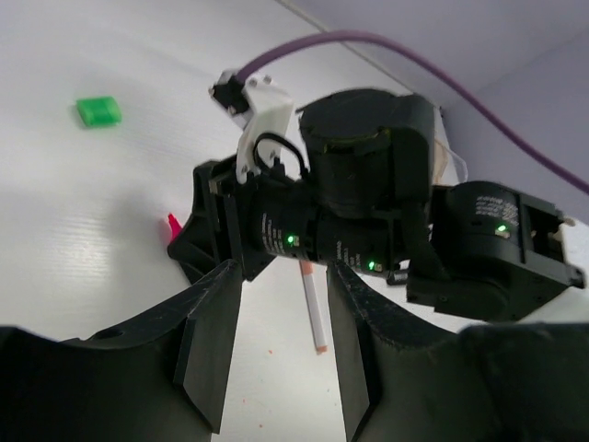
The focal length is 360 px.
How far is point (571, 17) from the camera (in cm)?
72.7
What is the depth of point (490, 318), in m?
0.20
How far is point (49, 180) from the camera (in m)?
0.29
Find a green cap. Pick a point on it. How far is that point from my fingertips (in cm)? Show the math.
Where the fingertips would meet: pixel (282, 265), depth ≈ 14.9 cm
Green cap: pixel (101, 110), depth ≈ 32.6 cm
Forward = object depth - fingertip depth = 32.6 - 14.9 = 17.7 cm
Right of the fingertips ≈ -17.3 cm
Down from the fingertips ≈ -12.2 cm
Total distance = √(forward² + right² + down²) = √(17.7² + (-17.3)² + (-12.2)²) = 27.6 cm
